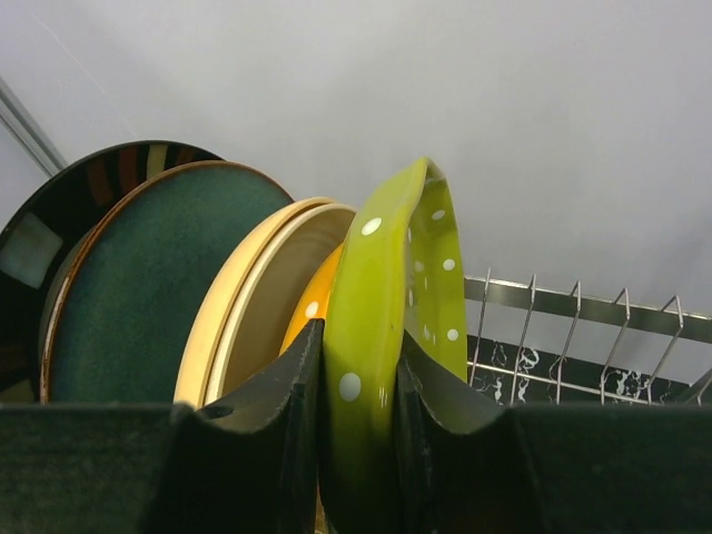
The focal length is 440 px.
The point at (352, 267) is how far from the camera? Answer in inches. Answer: Approximately 4.8 inches.
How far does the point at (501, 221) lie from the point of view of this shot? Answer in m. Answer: Approximately 0.505 meters.
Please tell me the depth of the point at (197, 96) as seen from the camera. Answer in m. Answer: Approximately 0.513 meters.
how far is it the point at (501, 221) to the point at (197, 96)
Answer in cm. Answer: Approximately 38.7 centimeters.
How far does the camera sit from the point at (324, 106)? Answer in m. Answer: Approximately 0.464 meters.
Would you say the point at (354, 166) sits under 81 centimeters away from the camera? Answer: Yes.
